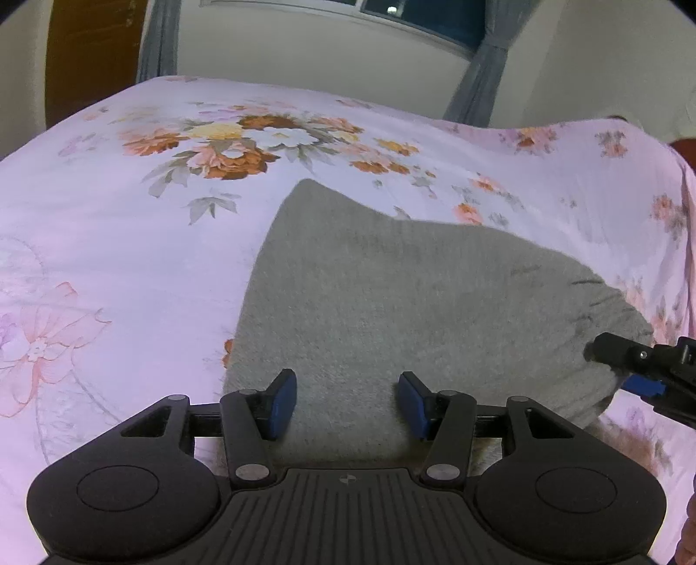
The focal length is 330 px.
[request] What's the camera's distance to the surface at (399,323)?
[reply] Around 7.0 inches
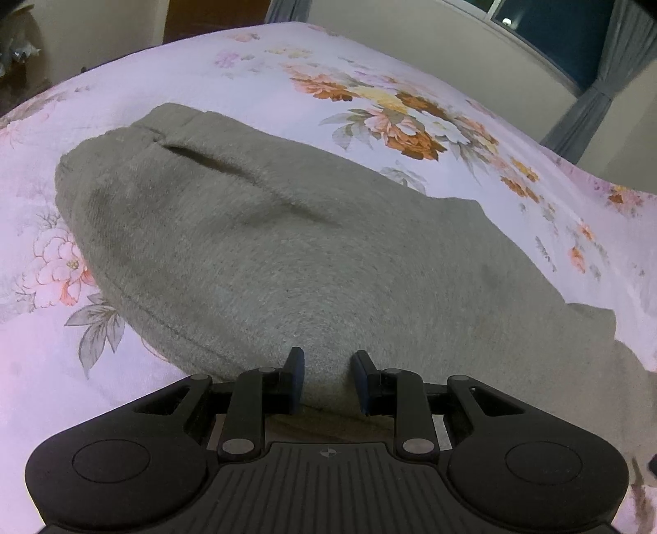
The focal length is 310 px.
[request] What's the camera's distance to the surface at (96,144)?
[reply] Around 5.7 inches
